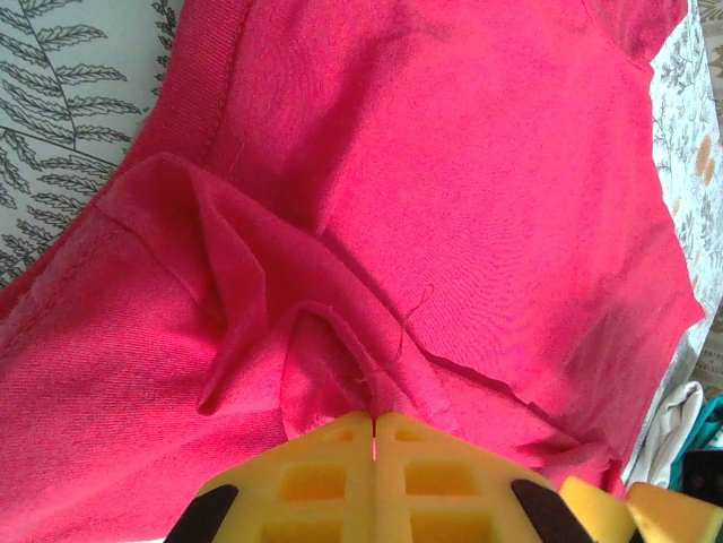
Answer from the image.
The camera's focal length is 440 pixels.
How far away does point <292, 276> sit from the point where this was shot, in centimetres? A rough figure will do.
13
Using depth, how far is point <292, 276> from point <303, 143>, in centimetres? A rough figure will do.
4
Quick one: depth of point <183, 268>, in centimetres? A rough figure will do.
11
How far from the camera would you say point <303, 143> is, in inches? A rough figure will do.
6
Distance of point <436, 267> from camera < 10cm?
No.
